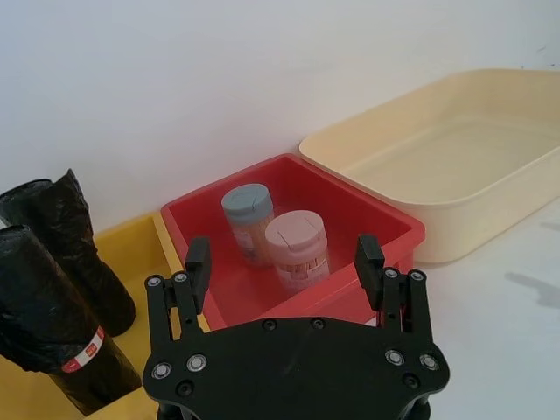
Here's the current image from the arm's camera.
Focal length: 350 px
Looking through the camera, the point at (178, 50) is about 14.6 in away.
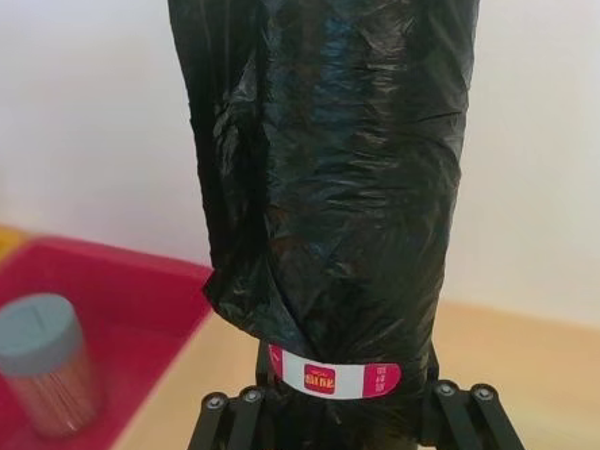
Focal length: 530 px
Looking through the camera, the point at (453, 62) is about 3.9 in away.
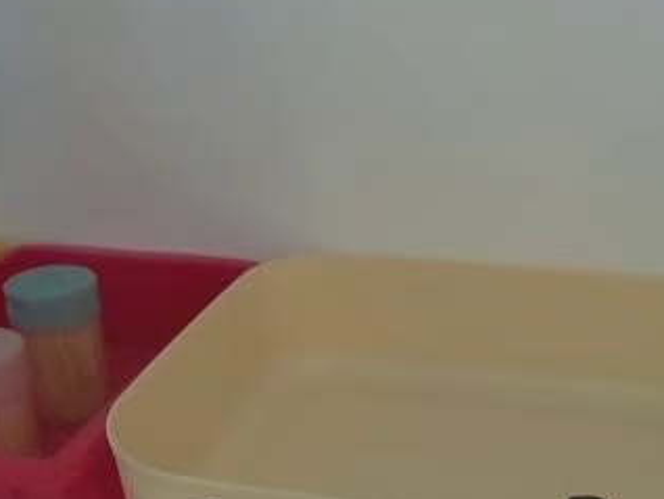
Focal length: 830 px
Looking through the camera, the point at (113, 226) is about 21.9 in away.
